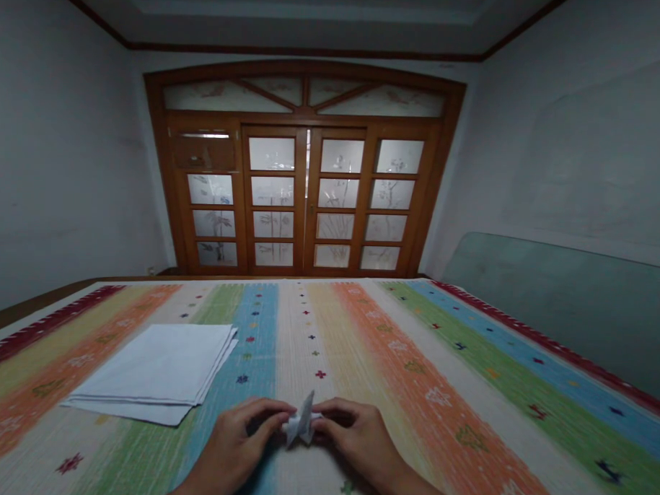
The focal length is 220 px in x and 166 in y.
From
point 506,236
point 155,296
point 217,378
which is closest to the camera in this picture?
point 217,378

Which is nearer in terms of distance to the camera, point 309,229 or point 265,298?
point 265,298

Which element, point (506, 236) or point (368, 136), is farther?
point (368, 136)

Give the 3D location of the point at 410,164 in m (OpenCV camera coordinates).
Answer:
(0.730, -1.011, 2.158)

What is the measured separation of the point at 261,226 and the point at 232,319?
6.053ft

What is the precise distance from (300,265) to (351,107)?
2042mm

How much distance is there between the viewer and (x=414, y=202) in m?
2.378

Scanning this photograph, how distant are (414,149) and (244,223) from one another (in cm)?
183.7

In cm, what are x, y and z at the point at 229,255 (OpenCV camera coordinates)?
(-114.1, 12.5, 244.7)

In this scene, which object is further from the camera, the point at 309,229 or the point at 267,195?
the point at 309,229

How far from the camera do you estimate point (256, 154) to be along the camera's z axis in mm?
6237

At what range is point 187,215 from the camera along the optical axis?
2.082 m

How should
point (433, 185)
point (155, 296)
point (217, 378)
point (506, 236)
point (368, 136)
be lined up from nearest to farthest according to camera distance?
point (217, 378), point (155, 296), point (506, 236), point (368, 136), point (433, 185)

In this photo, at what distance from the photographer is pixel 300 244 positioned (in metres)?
2.469

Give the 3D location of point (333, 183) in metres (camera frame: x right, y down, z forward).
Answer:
(0.032, -0.815, 2.159)

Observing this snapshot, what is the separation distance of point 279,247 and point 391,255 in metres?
1.262

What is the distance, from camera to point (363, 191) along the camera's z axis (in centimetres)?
221.9

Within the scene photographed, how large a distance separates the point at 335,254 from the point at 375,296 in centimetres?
177.4

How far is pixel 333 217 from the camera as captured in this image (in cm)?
234.7

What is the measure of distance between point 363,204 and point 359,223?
0.260 metres

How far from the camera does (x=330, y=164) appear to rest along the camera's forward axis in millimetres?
2113

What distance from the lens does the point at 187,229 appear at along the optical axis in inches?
83.98

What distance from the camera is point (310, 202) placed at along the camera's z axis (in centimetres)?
221.0
